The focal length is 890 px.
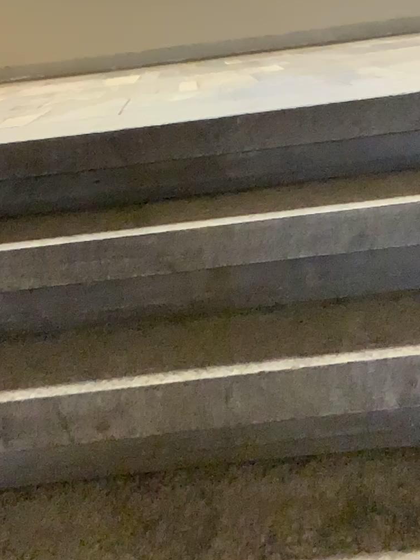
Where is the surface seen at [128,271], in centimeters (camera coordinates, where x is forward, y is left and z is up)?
(160, 15, 2)

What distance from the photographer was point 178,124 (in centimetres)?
185

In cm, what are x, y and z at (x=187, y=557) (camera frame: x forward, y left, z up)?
(119, 3, -36)

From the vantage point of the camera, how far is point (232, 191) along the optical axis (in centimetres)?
181

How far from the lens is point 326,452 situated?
1.41 m

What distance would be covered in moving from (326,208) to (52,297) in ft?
1.69

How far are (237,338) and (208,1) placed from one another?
3.64m

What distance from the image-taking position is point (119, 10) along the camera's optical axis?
4.75m

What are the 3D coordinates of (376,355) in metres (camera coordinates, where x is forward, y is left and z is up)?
(1.35, -0.25, -0.11)

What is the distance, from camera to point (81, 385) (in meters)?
1.37

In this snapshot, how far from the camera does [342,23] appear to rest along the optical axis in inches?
189

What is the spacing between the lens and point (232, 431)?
4.60ft

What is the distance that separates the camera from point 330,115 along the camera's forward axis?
1.86 meters

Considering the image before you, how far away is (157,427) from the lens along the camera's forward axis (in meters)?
1.38
